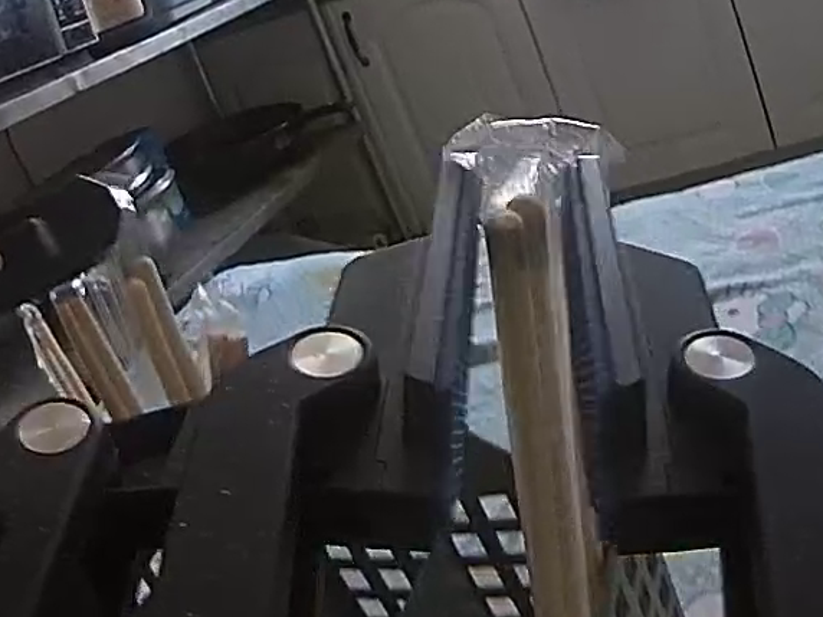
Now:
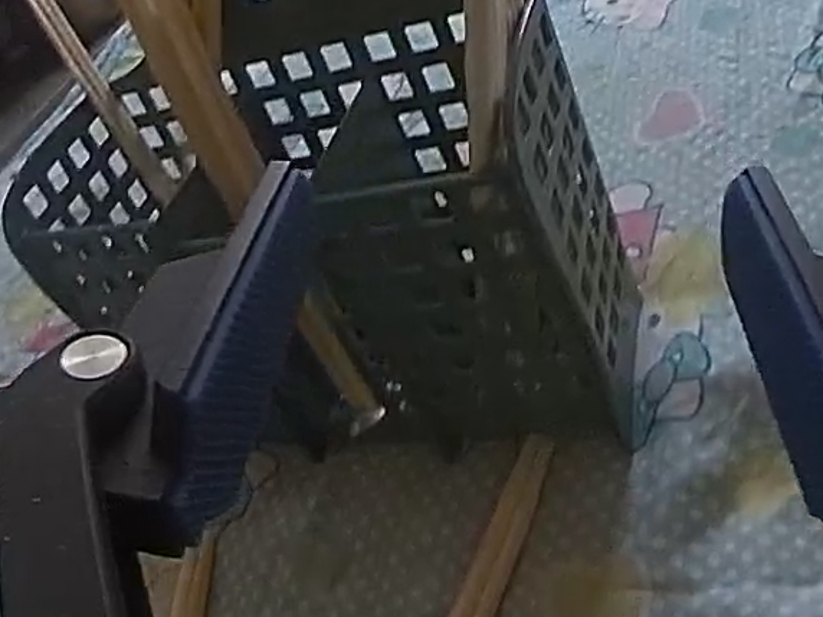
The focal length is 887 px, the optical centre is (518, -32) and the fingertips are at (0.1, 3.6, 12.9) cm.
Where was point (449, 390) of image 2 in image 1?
out of view
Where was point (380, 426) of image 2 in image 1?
out of view
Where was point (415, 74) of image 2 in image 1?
[489, 537]
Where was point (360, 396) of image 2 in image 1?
out of view
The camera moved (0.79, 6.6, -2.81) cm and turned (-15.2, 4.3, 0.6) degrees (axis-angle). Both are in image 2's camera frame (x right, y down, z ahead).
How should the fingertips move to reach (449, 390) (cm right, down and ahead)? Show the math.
Match in image 1: out of view, so can't triangulate
Depth by eye ~ 23.7 cm
Right of the camera ~ -2.0 cm
Down from the camera ~ 12.3 cm
From the fingertips = (right, down, depth) - fingertips = (-2.0, 12.3, 23.7) - (0.1, 3.6, 12.9) = (-2.1, 8.7, 10.8) cm
Between the fingers? no
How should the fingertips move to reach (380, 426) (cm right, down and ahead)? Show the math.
Match in image 1: out of view, so can't triangulate
Depth by eye ~ 25.2 cm
Right of the camera ~ -4.4 cm
Down from the camera ~ 14.5 cm
From the fingertips = (right, down, depth) - fingertips = (-4.4, 14.5, 25.2) - (0.1, 3.6, 12.9) = (-4.5, 10.9, 12.3) cm
Between the fingers? no
